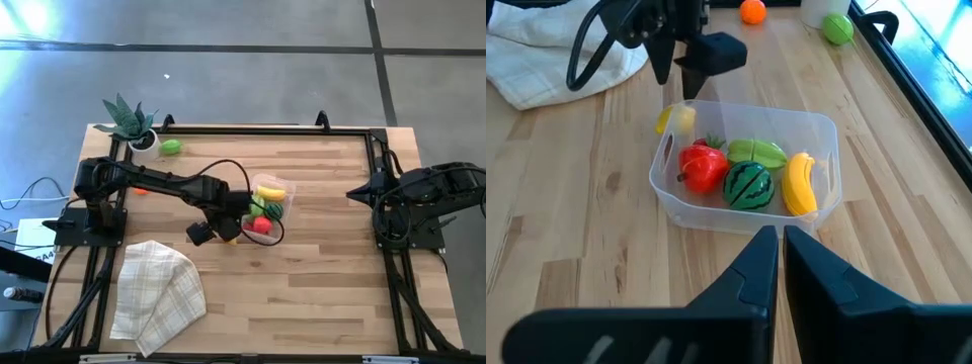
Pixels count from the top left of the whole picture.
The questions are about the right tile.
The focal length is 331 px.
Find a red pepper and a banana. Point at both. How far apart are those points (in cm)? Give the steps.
Red pepper: at (701, 165), depth ≈ 38.4 cm
Banana: at (800, 184), depth ≈ 39.0 cm
Offset across the image ≈ 11.8 cm
Depth offset = 39.0 - 38.4 = 0.6 cm
Total distance = sqrt(offset across the image^2 + depth offset^2) = sqrt(11.8^2 + 0.6^2) = 11.8 cm
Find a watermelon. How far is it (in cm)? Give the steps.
Location: (750, 186)
Opposite edges: (724, 185), (773, 185)
Span in the image = 773 - 724 = 49 px
True span ≈ 5.8 cm
Depth = focal length * true span / span in the image = 331 * 5.8 / 49 = 39.2 cm
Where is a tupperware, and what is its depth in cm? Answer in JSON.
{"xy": [822, 131], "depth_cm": 42.5}
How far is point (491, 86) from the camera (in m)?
0.520
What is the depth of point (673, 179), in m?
0.426
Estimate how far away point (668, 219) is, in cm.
39.6
